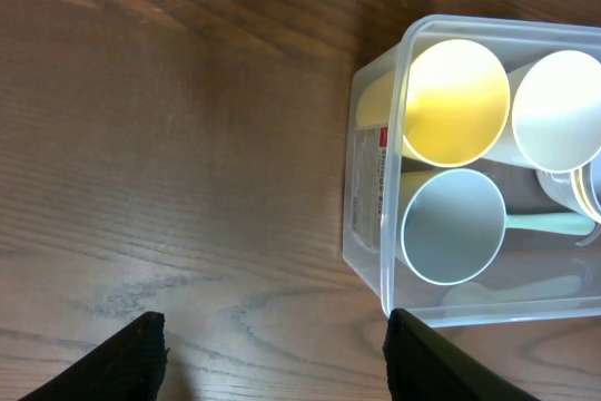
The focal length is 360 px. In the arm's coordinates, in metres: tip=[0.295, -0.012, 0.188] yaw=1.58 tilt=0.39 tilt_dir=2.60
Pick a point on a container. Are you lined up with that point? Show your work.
Container: pixel (550, 279)
Going straight down, the gripper lands at: (215, 211)
Gap right in the image ≈ 0.331 m
Gap up in the image ≈ -0.075 m
Image right, in the arm's axes = (cos(yaw), sin(yaw)) = (cos(1.58), sin(1.58)) = (-0.009, 1.000)
Image up, in the arm's axes = (-sin(yaw), cos(yaw)) = (-1.000, -0.009)
Move = gap right · image right + gap up · image up = 0.331 · (-0.009, 1.000) + (-0.075) · (-1.000, -0.009) = (0.072, 0.332) m
New position = tip + move = (0.295, -0.012) + (0.072, 0.332) = (0.367, 0.320) m
Length of the move = √(0.072² + 0.332²) = 0.340 m
Lined up (within 0.02 m)? 0.340 ≥ 0.02, so no
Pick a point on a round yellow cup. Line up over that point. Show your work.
Round yellow cup: pixel (459, 87)
Going straight down, the gripper lands at: (215, 211)
Gap right in the image ≈ 0.165 m
Gap up in the image ≈ 0.093 m
Image right, in the arm's axes = (cos(yaw), sin(yaw)) = (cos(1.58), sin(1.58)) = (-0.009, 1.000)
Image up, in the arm's axes = (-sin(yaw), cos(yaw)) = (-1.000, -0.009)
Move = gap right · image right + gap up · image up = 0.165 · (-0.009, 1.000) + 0.093 · (-1.000, -0.009) = (-0.094, 0.164) m
New position = tip + move = (0.295, -0.012) + (-0.094, 0.164) = (0.201, 0.152) m
Length of the move = √((-0.094)² + 0.164²) = 0.189 m
Lined up before the move (within 0.02 m)? 0.189 ≥ 0.02, so no
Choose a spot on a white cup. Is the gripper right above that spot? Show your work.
White cup: pixel (555, 135)
Going straight down, the gripper lands at: (215, 211)
Gap right in the image ≈ 0.227 m
Gap up in the image ≈ 0.061 m
Image right, in the arm's axes = (cos(yaw), sin(yaw)) = (cos(1.58), sin(1.58)) = (-0.009, 1.000)
Image up, in the arm's axes = (-sin(yaw), cos(yaw)) = (-1.000, -0.009)
Move = gap right · image right + gap up · image up = 0.227 · (-0.009, 1.000) + 0.061 · (-1.000, -0.009) = (-0.063, 0.226) m
New position = tip + move = (0.295, -0.012) + (-0.063, 0.226) = (0.232, 0.214) m
Length of the move = √((-0.063)² + 0.226²) = 0.235 m
Lined up (within 0.02 m)? 0.235 ≥ 0.02, so no
